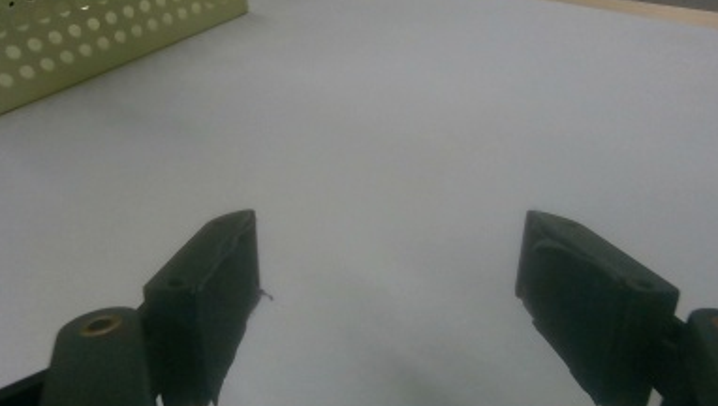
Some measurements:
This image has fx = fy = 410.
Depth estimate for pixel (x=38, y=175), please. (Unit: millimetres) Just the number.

247

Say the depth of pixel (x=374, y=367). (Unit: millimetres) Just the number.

146

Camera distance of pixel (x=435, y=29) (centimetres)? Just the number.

35.6

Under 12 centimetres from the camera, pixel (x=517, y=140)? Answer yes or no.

no

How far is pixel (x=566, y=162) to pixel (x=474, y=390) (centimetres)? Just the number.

13.7

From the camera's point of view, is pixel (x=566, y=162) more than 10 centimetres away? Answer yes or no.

yes

